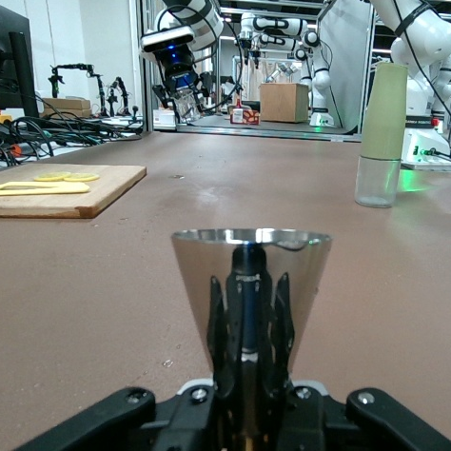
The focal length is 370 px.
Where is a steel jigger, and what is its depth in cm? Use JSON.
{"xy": [251, 270], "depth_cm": 9.7}
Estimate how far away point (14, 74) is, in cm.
123.5
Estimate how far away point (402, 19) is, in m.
0.907
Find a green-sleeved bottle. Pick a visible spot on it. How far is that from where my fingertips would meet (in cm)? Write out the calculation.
Where the fingertips would meet: at (258, 366), depth ≈ 16.4 cm
Green-sleeved bottle: at (383, 132), depth ≈ 59.9 cm
Forward = object depth − fingertip depth = 59.9 − 16.4 = 43.5 cm
Right of the fingertips ≈ 17.7 cm
Down from the fingertips ≈ -21.6 cm
Distance = √(forward² + right² + down²) = √(43.5² + 17.7² + (-21.6)²) = 51.7 cm
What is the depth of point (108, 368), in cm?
22.8
